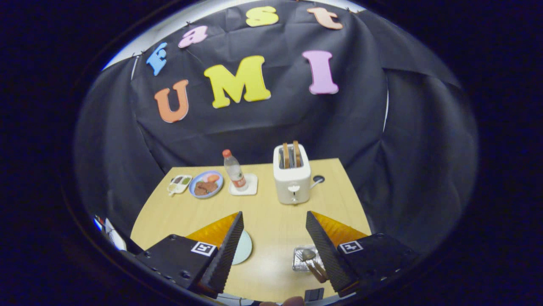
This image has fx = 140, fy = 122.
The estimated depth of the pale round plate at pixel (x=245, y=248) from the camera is 13.2 in.
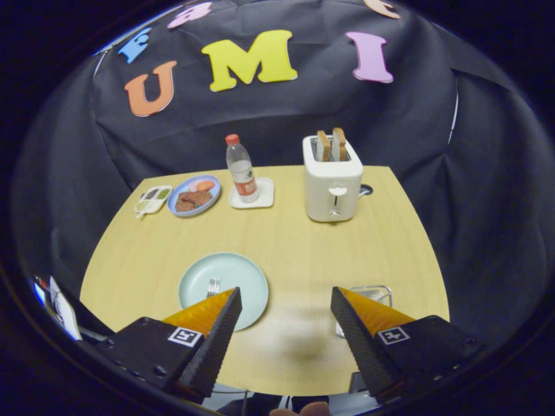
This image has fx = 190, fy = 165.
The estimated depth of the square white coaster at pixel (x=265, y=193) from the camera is 22.7 in.
